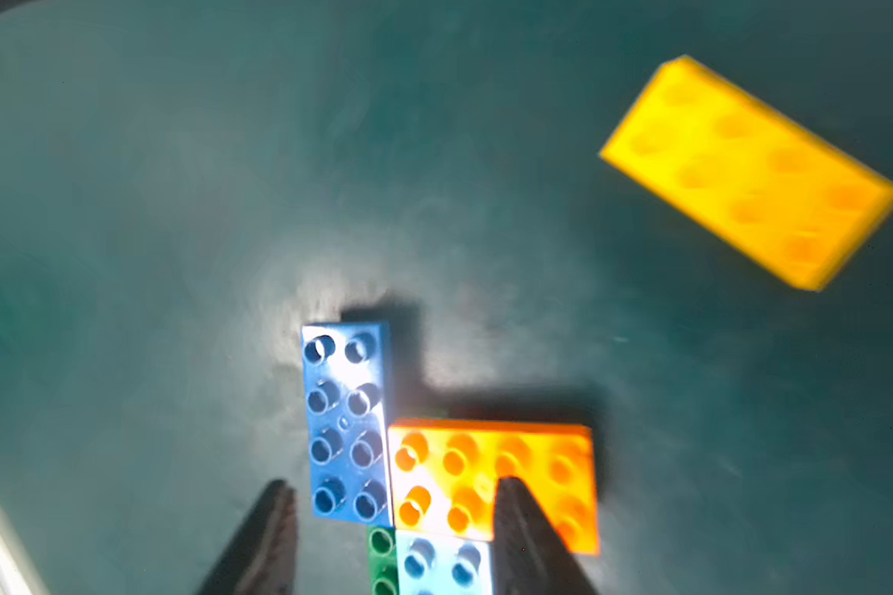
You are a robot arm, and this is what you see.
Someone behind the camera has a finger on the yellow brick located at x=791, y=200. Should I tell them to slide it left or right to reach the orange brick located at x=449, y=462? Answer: Left.
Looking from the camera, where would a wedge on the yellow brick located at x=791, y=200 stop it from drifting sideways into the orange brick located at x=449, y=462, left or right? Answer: Left.
